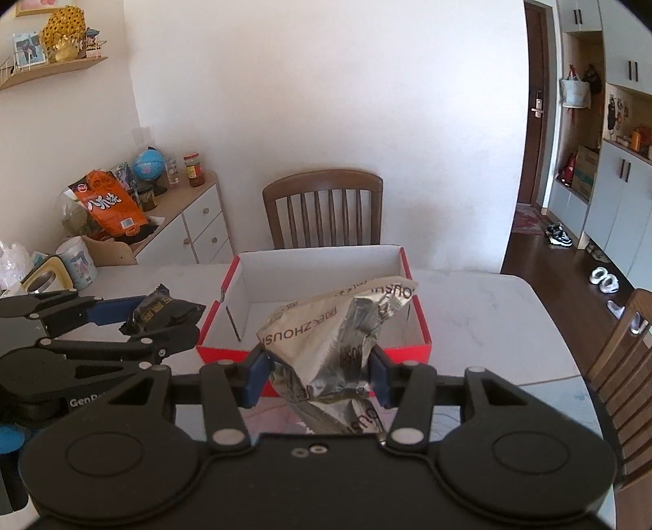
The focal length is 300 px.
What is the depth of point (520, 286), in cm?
51.6
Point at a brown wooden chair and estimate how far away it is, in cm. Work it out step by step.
Position in the image: (324, 208)
Opposite edges: (265, 211), (382, 205)
Size in pixels = sqrt((382 - 265)**2 + (211 - 205)**2) = 117 px
True size ~ 43.5 cm
Distance from the camera = focal length * true size / size in pixels = 300 * 43.5 / 117 = 111.5 cm
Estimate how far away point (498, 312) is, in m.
0.472
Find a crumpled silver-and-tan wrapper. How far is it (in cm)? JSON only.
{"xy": [338, 338], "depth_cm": 11.9}
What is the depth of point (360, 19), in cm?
74.7
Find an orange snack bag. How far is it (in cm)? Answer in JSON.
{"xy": [112, 204], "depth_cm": 66.0}
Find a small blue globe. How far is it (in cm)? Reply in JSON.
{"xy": [148, 163], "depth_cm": 103.2}
